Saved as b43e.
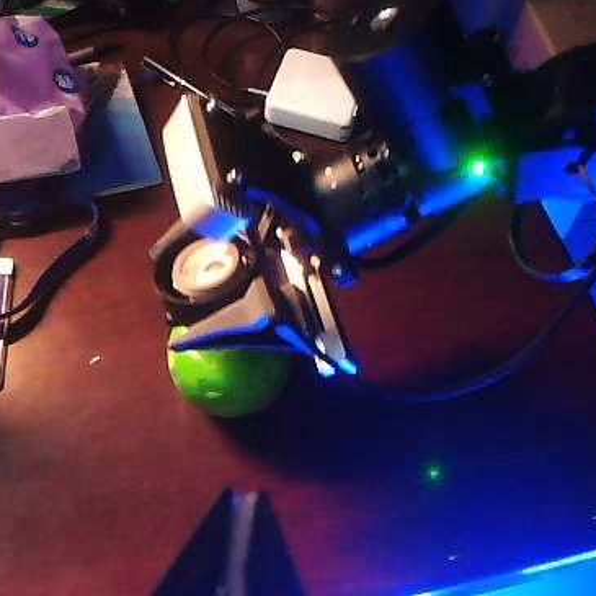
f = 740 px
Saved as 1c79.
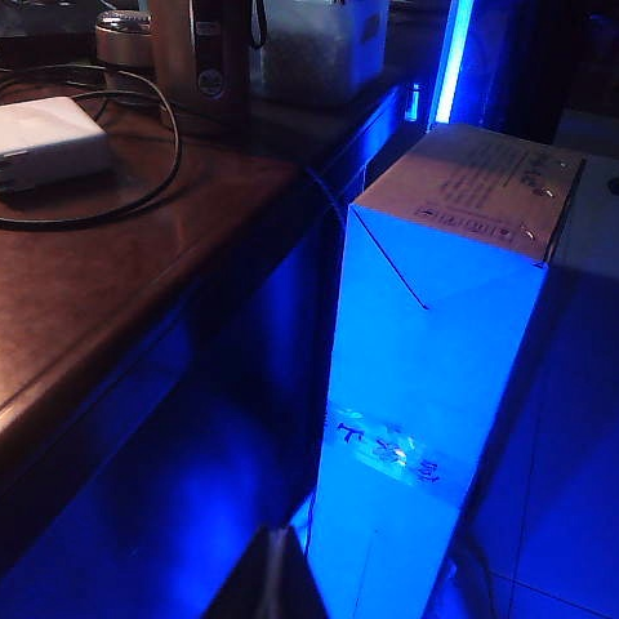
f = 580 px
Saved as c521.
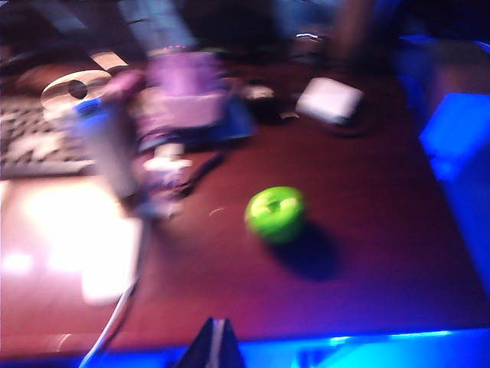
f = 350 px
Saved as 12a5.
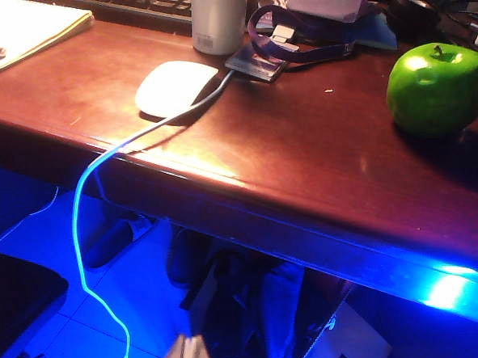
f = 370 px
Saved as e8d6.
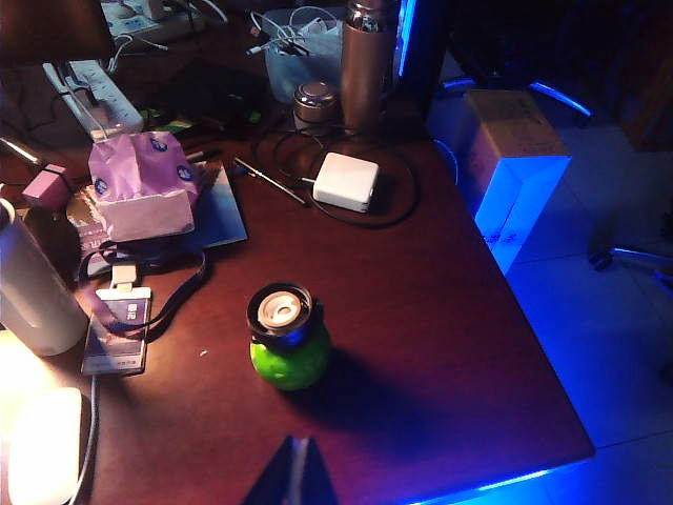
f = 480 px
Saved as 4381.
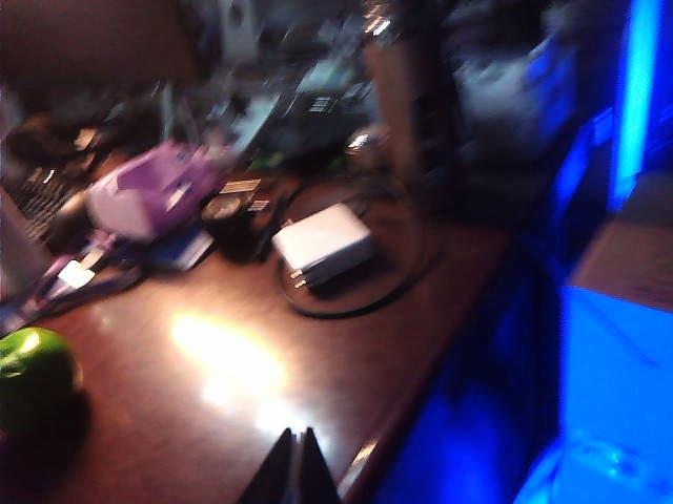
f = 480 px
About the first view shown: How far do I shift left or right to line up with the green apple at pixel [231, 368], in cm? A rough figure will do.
left by 5
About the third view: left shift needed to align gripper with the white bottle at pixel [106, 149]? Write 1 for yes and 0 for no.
1
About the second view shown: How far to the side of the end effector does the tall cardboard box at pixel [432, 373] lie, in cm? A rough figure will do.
right by 7
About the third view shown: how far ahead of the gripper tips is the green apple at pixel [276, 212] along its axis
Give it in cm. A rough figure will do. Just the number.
33
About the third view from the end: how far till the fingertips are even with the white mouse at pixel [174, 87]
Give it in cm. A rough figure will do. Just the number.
31
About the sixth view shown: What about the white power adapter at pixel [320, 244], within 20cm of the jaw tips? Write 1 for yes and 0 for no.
0
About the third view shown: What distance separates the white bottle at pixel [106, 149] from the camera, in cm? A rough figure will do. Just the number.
47
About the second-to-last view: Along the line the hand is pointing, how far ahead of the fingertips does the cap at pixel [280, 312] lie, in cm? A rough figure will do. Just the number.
29
